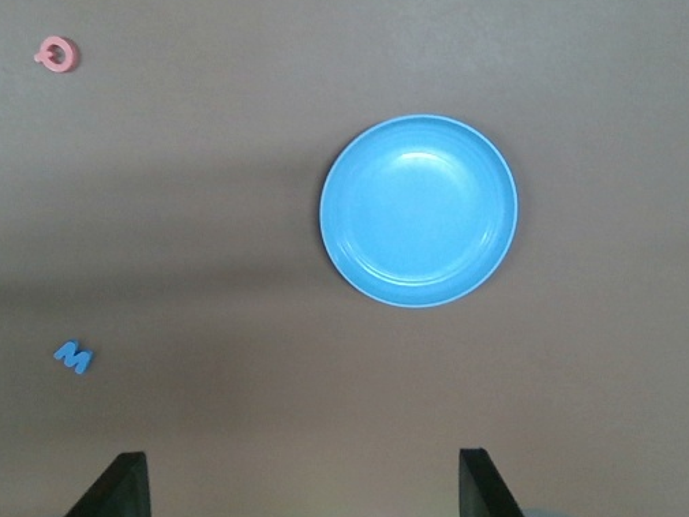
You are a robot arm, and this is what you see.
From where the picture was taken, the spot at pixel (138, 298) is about 23.2in away.
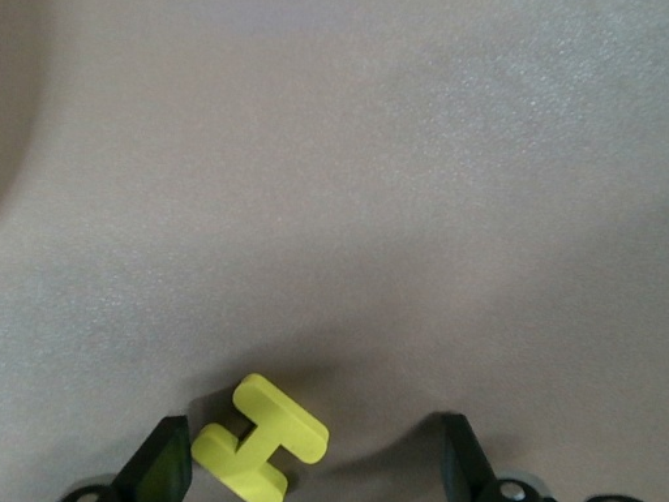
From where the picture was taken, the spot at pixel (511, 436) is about 5.9in away.
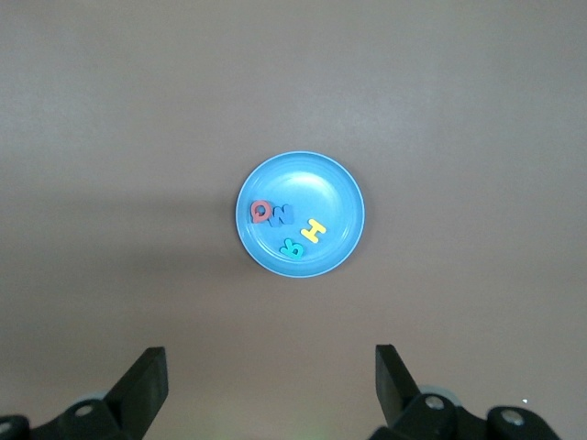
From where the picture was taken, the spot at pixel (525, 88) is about 20.9in away.
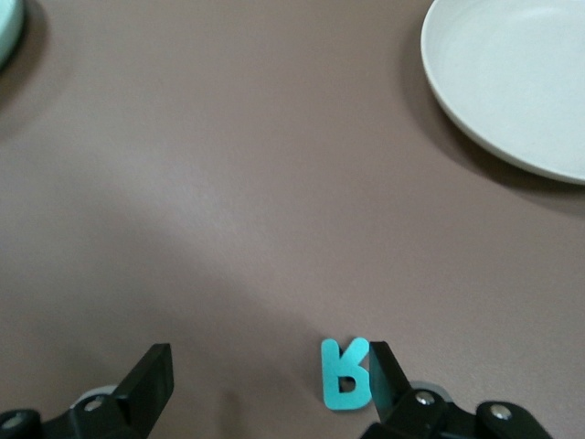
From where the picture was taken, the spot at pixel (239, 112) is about 10.4in away.
